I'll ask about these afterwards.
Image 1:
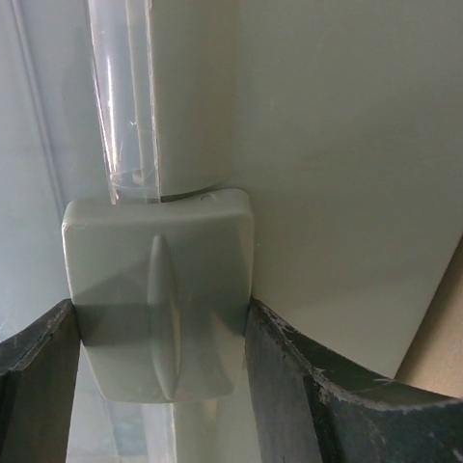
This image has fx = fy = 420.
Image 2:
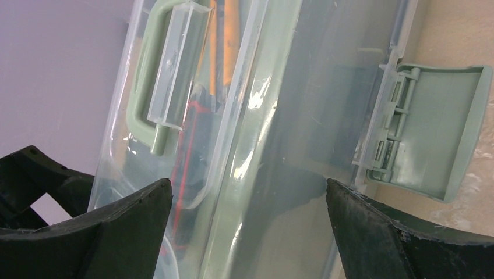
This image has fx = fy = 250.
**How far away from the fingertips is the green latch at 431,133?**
~131 mm

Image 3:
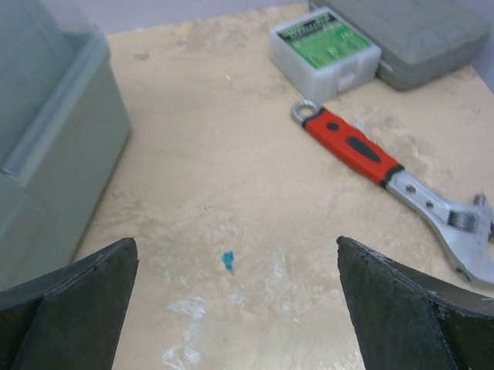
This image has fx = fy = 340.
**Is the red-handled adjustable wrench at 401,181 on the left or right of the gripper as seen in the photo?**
Right

